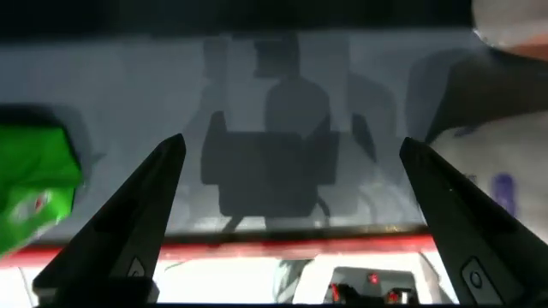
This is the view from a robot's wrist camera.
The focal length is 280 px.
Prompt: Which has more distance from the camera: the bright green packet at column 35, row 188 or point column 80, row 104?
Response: It's point column 80, row 104.

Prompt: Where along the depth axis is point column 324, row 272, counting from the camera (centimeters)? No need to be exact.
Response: It's 19 cm away.

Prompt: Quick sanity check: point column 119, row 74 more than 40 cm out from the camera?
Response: No.

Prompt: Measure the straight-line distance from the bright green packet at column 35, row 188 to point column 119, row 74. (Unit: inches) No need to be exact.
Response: Looks like 3 in.

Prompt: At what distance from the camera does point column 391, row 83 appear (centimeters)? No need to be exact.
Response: I'd say 19 cm.

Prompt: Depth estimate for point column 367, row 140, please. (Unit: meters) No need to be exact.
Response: It's 0.19 m away.

